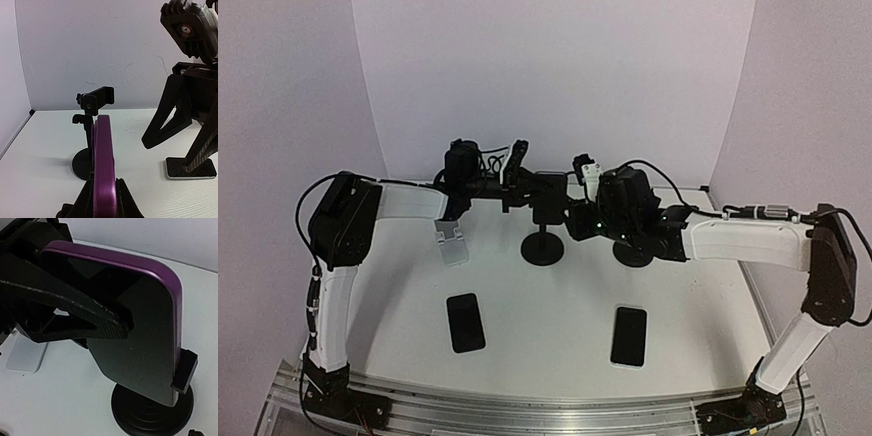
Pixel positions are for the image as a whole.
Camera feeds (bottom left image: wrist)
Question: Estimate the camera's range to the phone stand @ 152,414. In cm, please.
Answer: Roughly 29.9 cm.

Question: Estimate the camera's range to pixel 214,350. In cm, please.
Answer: Roughly 35.6 cm.

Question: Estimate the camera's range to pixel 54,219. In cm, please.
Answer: Roughly 16.4 cm.

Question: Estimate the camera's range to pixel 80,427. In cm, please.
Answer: Roughly 32.2 cm.

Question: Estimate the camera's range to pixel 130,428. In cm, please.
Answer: Roughly 29.7 cm.

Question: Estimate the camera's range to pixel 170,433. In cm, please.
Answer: Roughly 28.4 cm.

